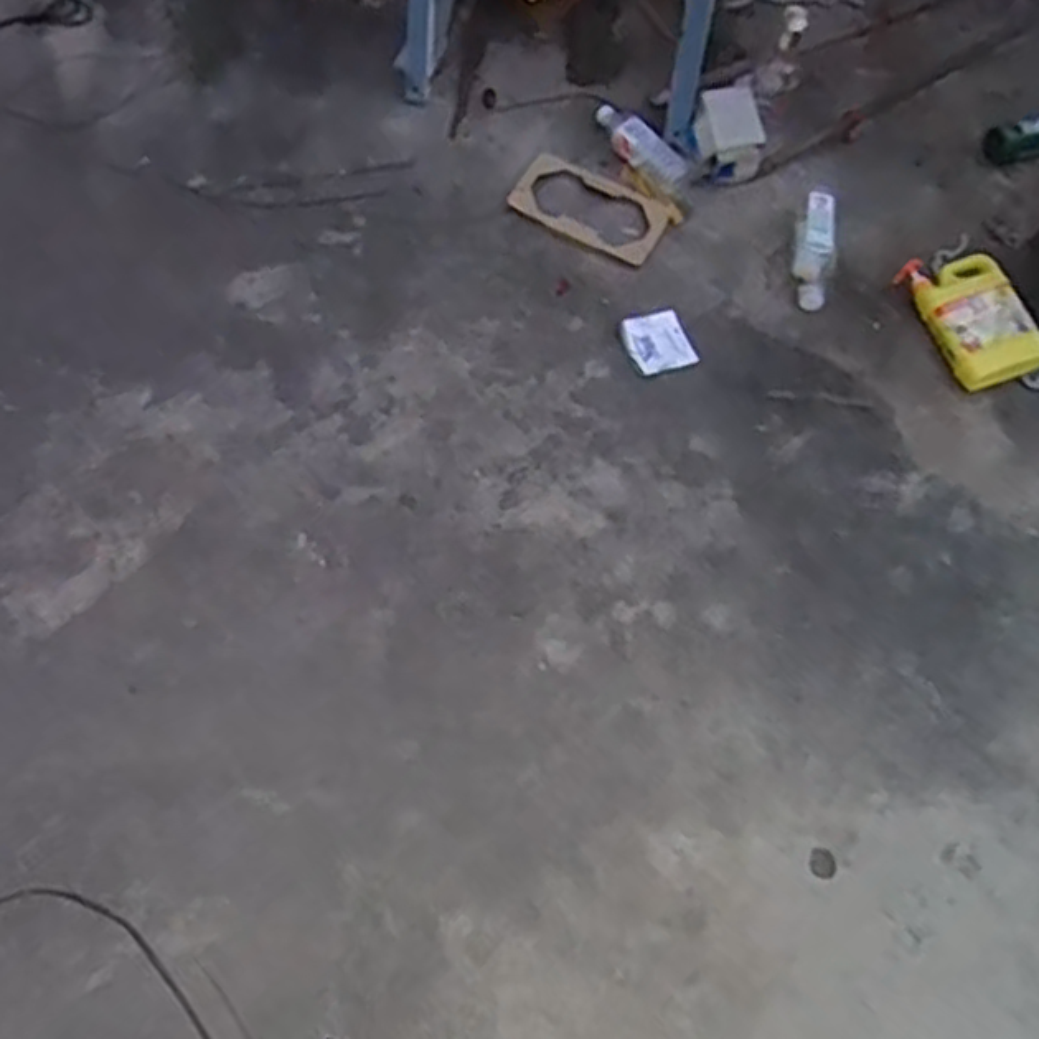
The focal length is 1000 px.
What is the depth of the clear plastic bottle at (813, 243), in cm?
172.1
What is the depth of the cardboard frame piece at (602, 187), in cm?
175.8
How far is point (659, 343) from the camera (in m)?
1.661
